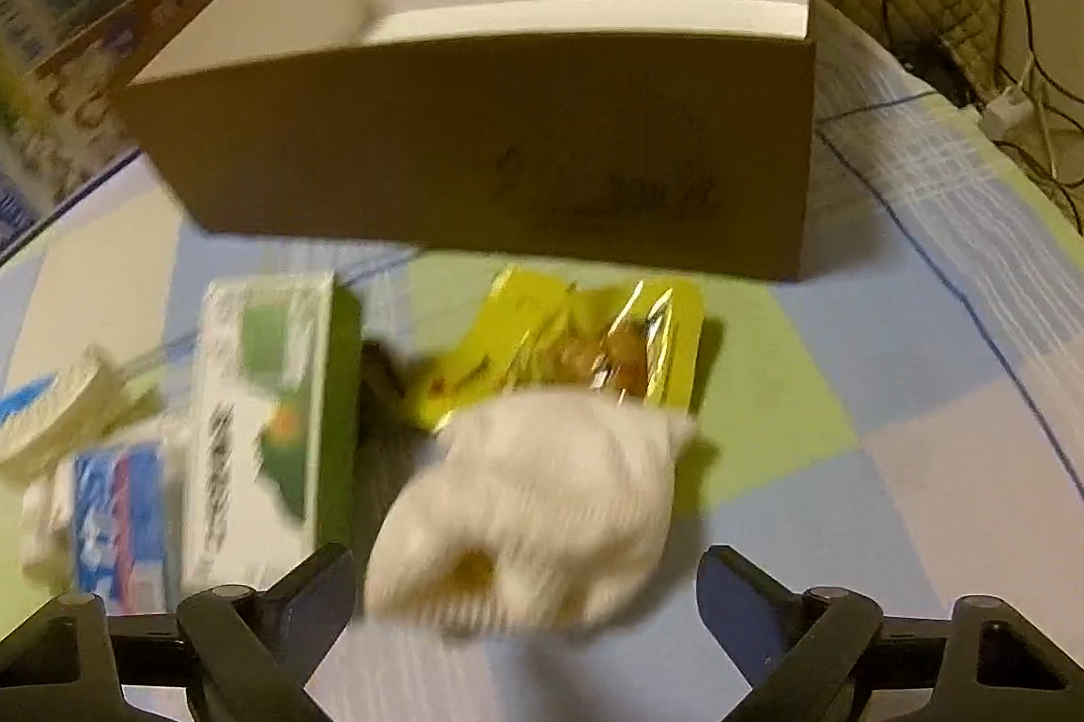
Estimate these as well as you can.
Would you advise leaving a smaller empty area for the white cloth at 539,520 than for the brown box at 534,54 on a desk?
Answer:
yes
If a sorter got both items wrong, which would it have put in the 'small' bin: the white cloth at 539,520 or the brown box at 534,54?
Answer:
the brown box
